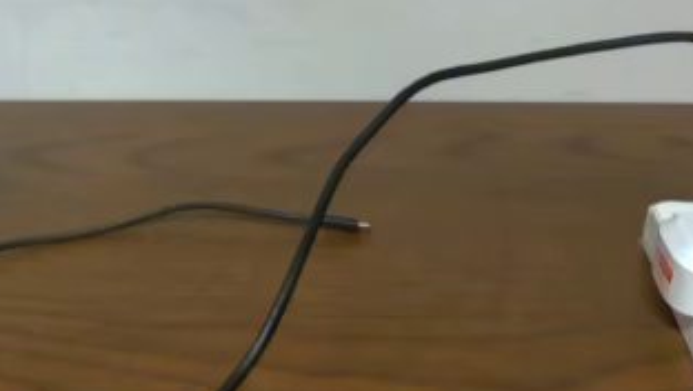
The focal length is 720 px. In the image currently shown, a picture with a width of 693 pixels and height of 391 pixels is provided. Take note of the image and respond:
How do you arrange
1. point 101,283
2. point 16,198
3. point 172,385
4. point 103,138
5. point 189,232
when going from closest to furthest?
point 172,385, point 101,283, point 189,232, point 16,198, point 103,138

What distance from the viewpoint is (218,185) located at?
1.644 feet

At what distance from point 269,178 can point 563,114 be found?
0.783ft

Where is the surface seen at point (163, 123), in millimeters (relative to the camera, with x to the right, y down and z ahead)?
(-148, -58, 595)

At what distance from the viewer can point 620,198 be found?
451mm

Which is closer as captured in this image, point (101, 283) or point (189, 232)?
point (101, 283)

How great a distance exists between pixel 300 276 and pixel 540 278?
0.432ft

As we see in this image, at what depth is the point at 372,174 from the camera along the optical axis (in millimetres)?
500

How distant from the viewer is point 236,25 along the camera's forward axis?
59.8 cm

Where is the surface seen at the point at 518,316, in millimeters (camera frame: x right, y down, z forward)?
(88, 62, 362)

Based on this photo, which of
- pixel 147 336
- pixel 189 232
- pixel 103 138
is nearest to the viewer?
pixel 147 336

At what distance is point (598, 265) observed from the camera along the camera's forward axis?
0.395m

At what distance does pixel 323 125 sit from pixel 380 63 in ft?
0.250

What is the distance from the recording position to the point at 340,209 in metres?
0.462

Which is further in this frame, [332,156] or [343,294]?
[332,156]

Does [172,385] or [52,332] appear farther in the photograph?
[52,332]

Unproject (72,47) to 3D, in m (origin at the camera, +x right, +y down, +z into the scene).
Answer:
(-0.231, -0.125, 0.624)

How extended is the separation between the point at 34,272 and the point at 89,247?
34 millimetres

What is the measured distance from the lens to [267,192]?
48.8 centimetres

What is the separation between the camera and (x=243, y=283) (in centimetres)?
40.3

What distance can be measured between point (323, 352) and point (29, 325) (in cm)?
15.8

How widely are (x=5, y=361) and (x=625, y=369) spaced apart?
0.299 meters

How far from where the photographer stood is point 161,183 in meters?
0.506
